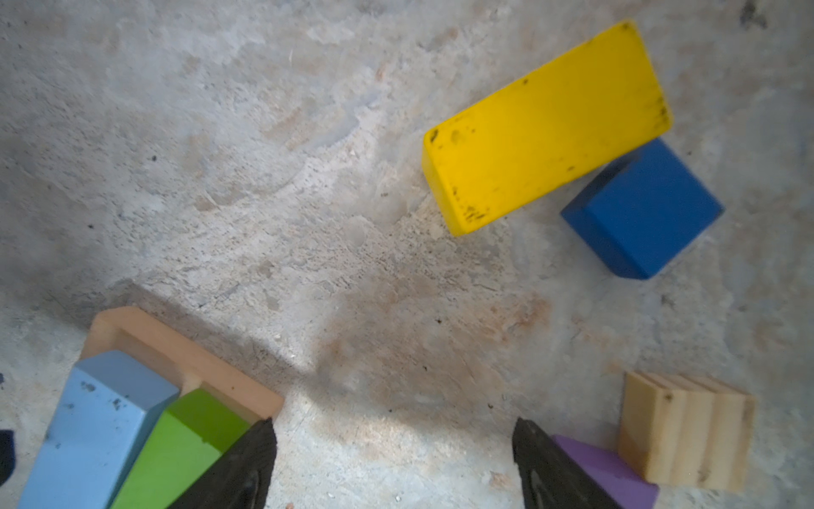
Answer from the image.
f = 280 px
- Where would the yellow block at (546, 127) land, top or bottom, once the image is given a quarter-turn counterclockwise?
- Top
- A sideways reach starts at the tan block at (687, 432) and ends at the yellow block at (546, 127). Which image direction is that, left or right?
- Left
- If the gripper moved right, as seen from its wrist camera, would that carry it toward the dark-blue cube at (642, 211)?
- Yes
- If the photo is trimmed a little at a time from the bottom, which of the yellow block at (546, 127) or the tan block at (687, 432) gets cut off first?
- The tan block
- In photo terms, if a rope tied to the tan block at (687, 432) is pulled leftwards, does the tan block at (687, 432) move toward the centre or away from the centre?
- Toward the centre
